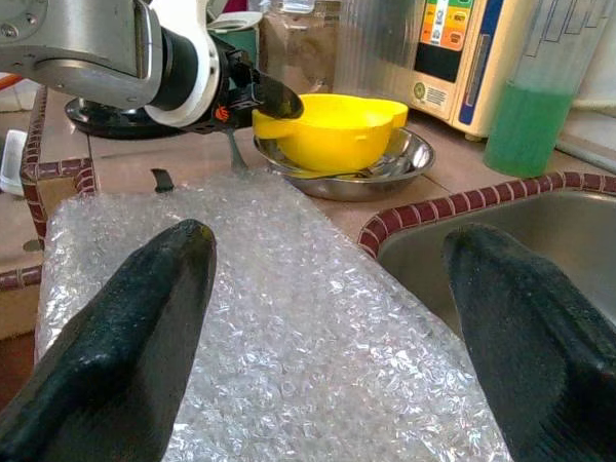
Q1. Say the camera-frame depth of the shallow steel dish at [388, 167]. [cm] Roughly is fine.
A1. The picture puts the shallow steel dish at [388, 167] at a depth of 36 centimetres.

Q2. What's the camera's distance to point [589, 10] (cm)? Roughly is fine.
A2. The distance from the camera to point [589, 10] is 32 centimetres.

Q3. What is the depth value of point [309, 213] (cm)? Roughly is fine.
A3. Measured from the camera, point [309, 213] is 28 centimetres away.

